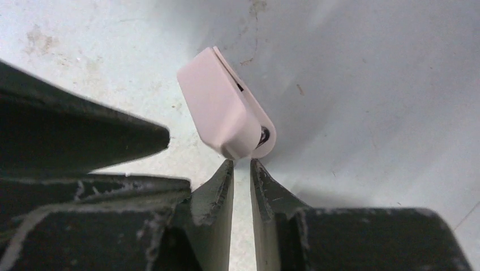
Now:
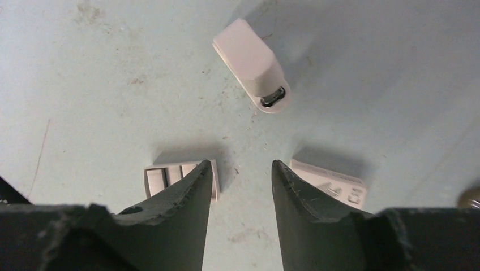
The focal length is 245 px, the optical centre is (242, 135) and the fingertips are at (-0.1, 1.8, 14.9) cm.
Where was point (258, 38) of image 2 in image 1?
[227, 76]
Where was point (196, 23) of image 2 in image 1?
[163, 49]
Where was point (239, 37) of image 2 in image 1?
[204, 73]
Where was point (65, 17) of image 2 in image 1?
[14, 47]
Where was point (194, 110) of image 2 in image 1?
[165, 152]
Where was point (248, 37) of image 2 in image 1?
[213, 74]
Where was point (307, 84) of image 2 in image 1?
[301, 118]
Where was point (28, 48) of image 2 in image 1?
out of view
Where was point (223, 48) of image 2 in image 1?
[183, 88]
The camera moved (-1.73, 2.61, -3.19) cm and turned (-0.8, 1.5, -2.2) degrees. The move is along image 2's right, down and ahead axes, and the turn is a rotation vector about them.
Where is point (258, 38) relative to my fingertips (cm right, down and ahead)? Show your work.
Same point in image 1: (227, 76)
Lens distortion: small
Corrected for the turn = (227, 76) rotated by (0.8, -1.5, 2.2) degrees = (223, 72)
Parallax in x = 223 - 258 = -35 px
Pixels from centre = 223 - 242 = -19 px
Depth = (focal length * move right - pixels from centre * move ahead) / parallax = (245 * (-1.73) - (-19) * (-3.19)) / (-35) = (-423.85 - 60.61) / (-35) = -484.46 / (-35) = 13.8 cm
Right of the camera = (x - centre x) * depth / focal length = (258 - 242) * 13.8 / 245 = 0.9 cm
Down from the camera = (y - centre y) * depth / focal length = (38 - 135) * 13.8 / 245 = -5.5 cm
From the fingertips = (right, down, depth) - fingertips = (0.9, -5.5, 13.8) - (-0.1, 1.8, 14.9) = (1.0, -7.3, -1.1) cm
Between the fingers? no
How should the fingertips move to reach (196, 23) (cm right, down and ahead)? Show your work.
Same point in image 1: (163, 49)
Lens distortion: small
Corrected for the turn = (163, 49) rotated by (0.8, -1.5, 2.2) degrees = (159, 41)
Parallax in x = 159 - 196 = -37 px
Pixels from centre = 159 - 242 = -83 px
Depth = (focal length * move right - pixels from centre * move ahead) / parallax = (245 * (-1.73) - (-83) * (-3.19)) / (-37) = (-423.85 - 264.77) / (-37) = -688.62 / (-37) = 18.6 cm
Right of the camera = (x - centre x) * depth / focal length = (196 - 242) * 18.6 / 245 = -3.5 cm
Down from the camera = (y - centre y) * depth / focal length = (23 - 135) * 18.6 / 245 = -8.5 cm
From the fingertips = (right, down, depth) - fingertips = (-3.5, -8.5, 18.6) - (-0.1, 1.8, 14.9) = (-3.4, -10.3, 3.7) cm
Between the fingers? no
